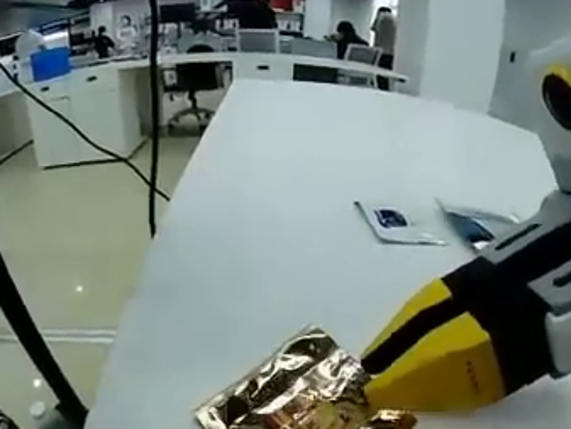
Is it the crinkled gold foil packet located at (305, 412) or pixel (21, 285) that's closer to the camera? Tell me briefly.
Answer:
That would be the crinkled gold foil packet located at (305, 412).
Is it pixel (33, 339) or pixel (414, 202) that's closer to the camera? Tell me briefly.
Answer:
That would be pixel (414, 202).
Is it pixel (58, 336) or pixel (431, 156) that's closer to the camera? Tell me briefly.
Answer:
That would be pixel (431, 156).
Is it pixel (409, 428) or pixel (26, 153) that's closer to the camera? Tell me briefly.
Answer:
That would be pixel (409, 428).
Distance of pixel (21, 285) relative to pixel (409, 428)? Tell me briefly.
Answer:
I get 158.5 cm.
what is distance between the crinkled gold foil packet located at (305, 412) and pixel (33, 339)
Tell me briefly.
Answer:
roughly 48.3 cm
